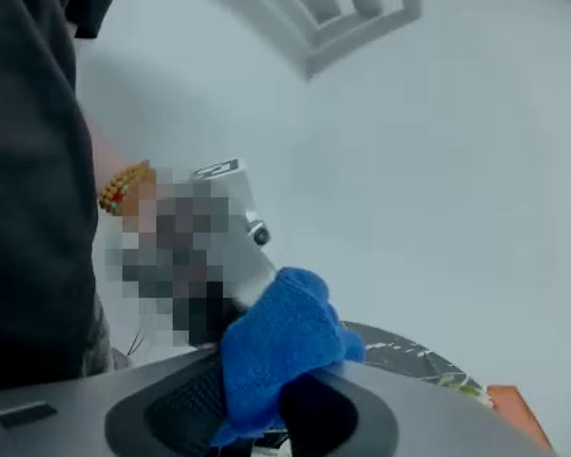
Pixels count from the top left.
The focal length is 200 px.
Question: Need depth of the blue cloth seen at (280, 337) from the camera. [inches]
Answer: 3.2 inches.

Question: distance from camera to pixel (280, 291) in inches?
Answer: 3.7 inches.

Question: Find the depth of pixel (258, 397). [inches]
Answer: 2.8 inches.

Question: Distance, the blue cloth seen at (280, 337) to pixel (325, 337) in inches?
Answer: 0.8 inches.

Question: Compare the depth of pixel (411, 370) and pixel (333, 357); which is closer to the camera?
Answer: Pixel (333, 357).

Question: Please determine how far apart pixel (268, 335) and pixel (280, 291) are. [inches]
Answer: 0.8 inches.

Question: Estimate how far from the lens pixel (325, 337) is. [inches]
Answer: 3.3 inches.

